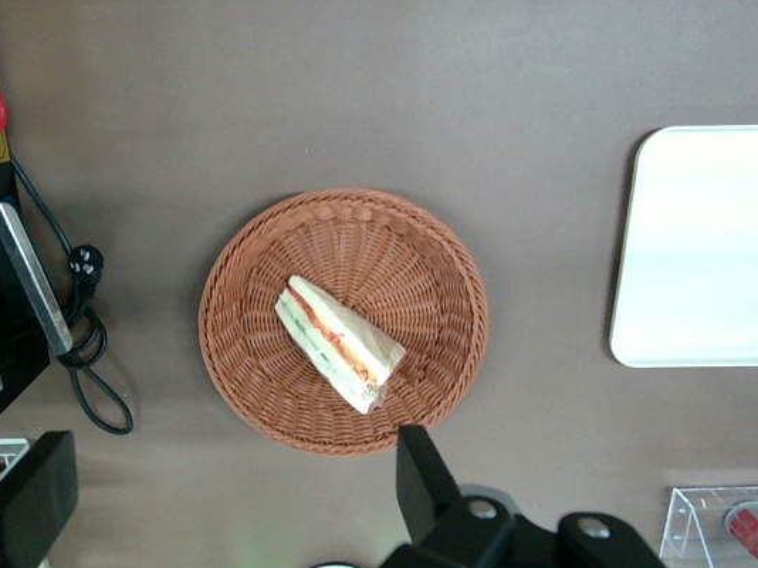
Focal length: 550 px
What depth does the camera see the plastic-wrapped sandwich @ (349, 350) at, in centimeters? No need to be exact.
Depth: 52 centimeters.

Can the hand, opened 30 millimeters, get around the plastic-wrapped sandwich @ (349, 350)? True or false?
false

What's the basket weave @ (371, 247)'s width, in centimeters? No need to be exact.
Approximately 29 centimeters.

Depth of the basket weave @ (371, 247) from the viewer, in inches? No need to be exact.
About 23 inches.

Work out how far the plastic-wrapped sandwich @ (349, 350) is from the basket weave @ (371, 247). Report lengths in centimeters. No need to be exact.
roughly 12 centimeters

